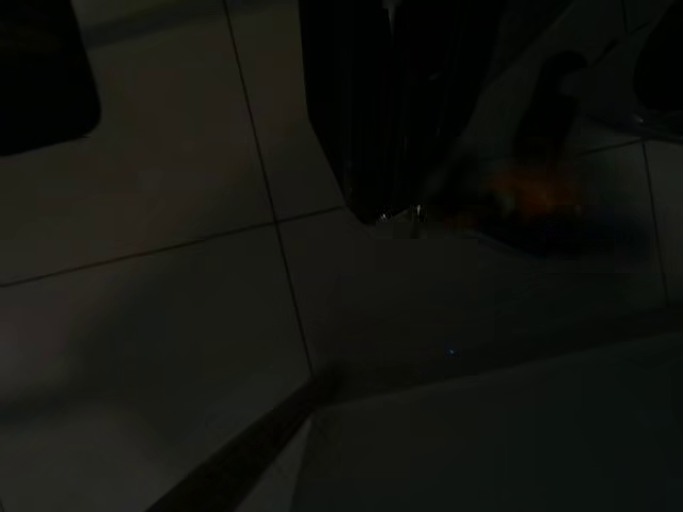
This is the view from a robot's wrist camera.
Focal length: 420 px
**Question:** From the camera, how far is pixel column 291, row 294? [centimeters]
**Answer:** 66.5 cm or so.

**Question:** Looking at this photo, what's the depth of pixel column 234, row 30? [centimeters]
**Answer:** Approximately 61.9 cm.

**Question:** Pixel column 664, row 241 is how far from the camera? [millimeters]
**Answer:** The depth is 616 mm.

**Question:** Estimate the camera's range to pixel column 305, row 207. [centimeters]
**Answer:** It's roughly 64.1 cm from the lens.

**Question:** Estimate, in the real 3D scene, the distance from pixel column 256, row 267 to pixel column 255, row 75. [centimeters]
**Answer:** Around 29.0 cm, point to point.

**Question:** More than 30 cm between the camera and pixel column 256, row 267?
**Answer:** yes

